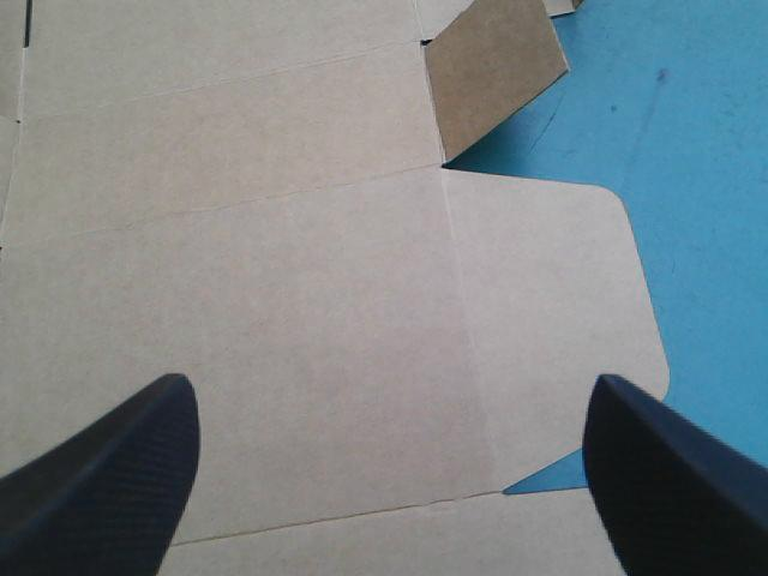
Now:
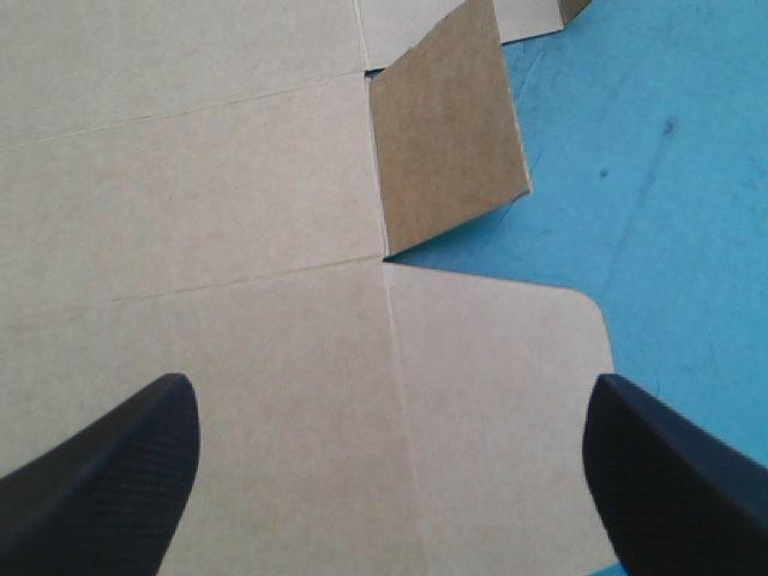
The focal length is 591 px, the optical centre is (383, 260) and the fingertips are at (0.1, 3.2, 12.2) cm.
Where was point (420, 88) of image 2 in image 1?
[470, 35]
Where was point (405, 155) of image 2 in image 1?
[458, 85]
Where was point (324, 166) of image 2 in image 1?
[389, 105]
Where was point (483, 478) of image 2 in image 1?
[531, 338]
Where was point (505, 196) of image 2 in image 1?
[548, 80]
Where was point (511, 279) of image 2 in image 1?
[547, 179]
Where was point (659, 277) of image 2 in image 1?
[665, 181]
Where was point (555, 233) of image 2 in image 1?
[578, 152]
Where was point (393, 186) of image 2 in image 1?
[448, 110]
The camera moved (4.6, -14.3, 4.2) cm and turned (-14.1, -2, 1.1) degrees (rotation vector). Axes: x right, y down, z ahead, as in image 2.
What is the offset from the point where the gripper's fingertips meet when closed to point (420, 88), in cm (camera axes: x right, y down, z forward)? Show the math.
Same point in image 1: (470, 35)
Lens distortion: small
Corrected for the turn = (470, 35) rotated by (14.1, 2, -1.1) degrees = (499, -157)
Disparity in y = -157 - 88 = -245 px
Pixels from centre = -157 - 260 = -417 px
Depth = (focal length * move down - pixels from centre * move ahead) / disparity = (591 * (-14.3) - (-417) * 4.2) / (-245) = (-8451.3 - (-1751.4)) / (-245) = -6699.9 / (-245) = 27.3 cm
Right of the camera = (x - centre x) * depth / focal length = (420 - 383) * 27.3 / 591 = 1.7 cm
Down from the camera = (y - centre y) * depth / focal length = (88 - 260) * 27.3 / 591 = -7.9 cm
From the fingertips = (right, down, depth) - fingertips = (1.7, -7.9, 27.3) - (0.1, 3.2, 12.2) = (1.6, -11.1, 15.1) cm
Is that point where the fingertips would close? no
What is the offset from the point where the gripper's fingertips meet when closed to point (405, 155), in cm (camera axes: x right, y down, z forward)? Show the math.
Same point in image 1: (458, 85)
Lens distortion: small
Corrected for the turn = (458, 85) rotated by (14.1, 2, -1.1) degrees = (484, -93)
Disparity in y = -93 - 155 = -248 px
Pixels from centre = -93 - 260 = -353 px
Depth = (focal length * move down - pixels from centre * move ahead) / disparity = (591 * (-14.3) - (-353) * 4.2) / (-248) = (-8451.3 - (-1482.6)) / (-248) = -6968.7 / (-248) = 28.1 cm
Right of the camera = (x - centre x) * depth / focal length = (405 - 383) * 28.1 / 591 = 1.0 cm
Down from the camera = (y - centre y) * depth / focal length = (155 - 260) * 28.1 / 591 = -5.0 cm
From the fingertips = (right, down, depth) - fingertips = (1.0, -5.0, 28.1) - (0.1, 3.2, 12.2) = (0.9, -8.2, 15.9) cm
Is that point where the fingertips would close? no
